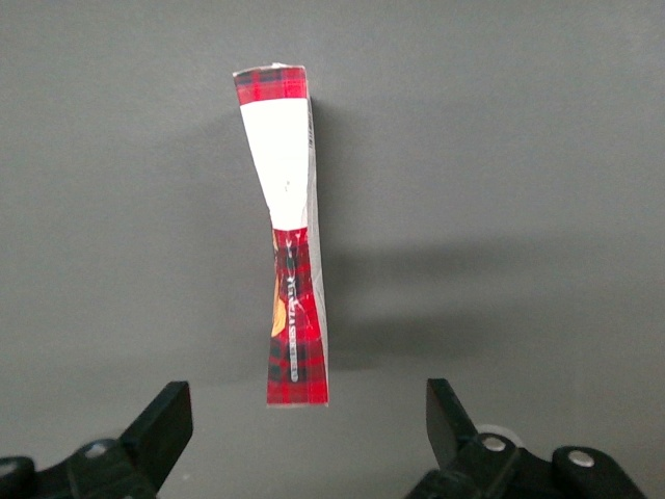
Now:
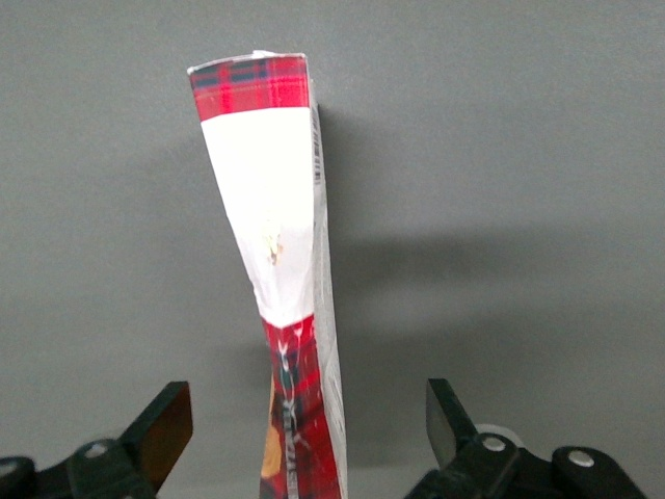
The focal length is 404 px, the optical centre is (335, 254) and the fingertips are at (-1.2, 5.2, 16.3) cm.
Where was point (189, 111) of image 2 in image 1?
[216, 99]
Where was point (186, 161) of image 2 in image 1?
[214, 137]
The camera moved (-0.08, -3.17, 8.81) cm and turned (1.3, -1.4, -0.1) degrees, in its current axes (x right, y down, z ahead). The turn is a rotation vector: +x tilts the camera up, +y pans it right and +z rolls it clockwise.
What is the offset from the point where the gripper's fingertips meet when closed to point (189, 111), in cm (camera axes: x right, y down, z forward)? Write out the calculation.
In image 1: (216, 99)
Lens distortion: small
Without the rotation = (216, 99) rotated by (-1.3, 1.4, 0.1) degrees = (228, 110)
Parallax in x = 228 - 189 = 39 px
Pixels from centre = 228 - 335 = -107 px
Depth = (focal length × move right - pixels from centre × move ahead) / parallax = (404 × (-0.08) - (-107) × 8.81) / 39 = (-32.32 - (-942.67)) / 39 = 910.35 / 39 = 23.3 cm
Right of the camera = (x - centre x) × depth / focal length = (189 - 335) × 23.3 / 404 = -8.4 cm
Down from the camera = (y - centre y) × depth / focal length = (111 - 254) × 23.3 / 404 = -8.2 cm
From the fingertips = (right, down, depth) - fingertips = (-8.4, -8.2, 23.3) - (-1.2, 5.2, 16.3) = (-7.2, -13.4, 7.0) cm
If I closed now, would that point be between the fingertips? no
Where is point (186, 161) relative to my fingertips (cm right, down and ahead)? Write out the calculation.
In image 1: (214, 137)
Lens distortion: small
Without the rotation = (214, 137) rotated by (-1.3, 1.4, 0.1) degrees = (226, 147)
Parallax in x = 226 - 186 = 40 px
Pixels from centre = 226 - 335 = -109 px
Depth = (focal length × move right - pixels from centre × move ahead) / parallax = (404 × (-0.08) - (-109) × 8.81) / 40 = (-32.32 - (-960.29)) / 40 = 927.97 / 40 = 23.2 cm
Right of the camera = (x - centre x) × depth / focal length = (186 - 335) × 23.2 / 404 = -8.6 cm
Down from the camera = (y - centre y) × depth / focal length = (161 - 254) × 23.2 / 404 = -5.3 cm
From the fingertips = (right, down, depth) - fingertips = (-8.6, -5.3, 23.2) - (-1.2, 5.2, 16.3) = (-7.4, -10.5, 6.9) cm
If I closed now, would that point be between the fingertips? no
